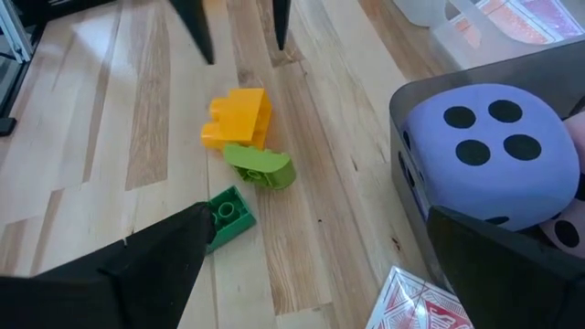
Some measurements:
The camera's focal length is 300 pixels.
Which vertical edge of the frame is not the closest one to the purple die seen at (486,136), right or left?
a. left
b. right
a

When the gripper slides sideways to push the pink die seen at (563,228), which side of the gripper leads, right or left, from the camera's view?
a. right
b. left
a

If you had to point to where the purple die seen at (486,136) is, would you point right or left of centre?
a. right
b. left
a

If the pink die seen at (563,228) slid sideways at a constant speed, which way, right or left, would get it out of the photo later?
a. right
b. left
b

